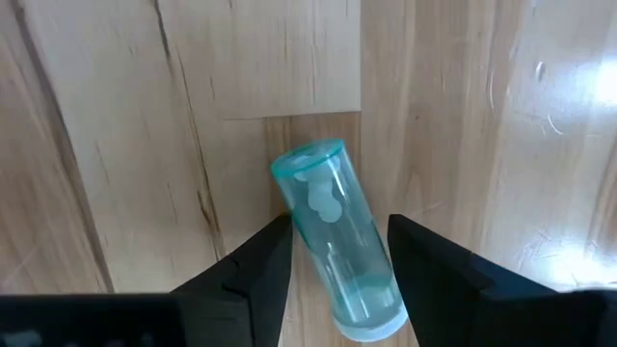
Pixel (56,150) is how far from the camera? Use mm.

93

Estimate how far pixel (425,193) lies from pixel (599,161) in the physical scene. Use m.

0.074

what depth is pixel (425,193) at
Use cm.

11.6

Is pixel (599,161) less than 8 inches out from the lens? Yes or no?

Yes

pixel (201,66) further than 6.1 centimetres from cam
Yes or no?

Yes

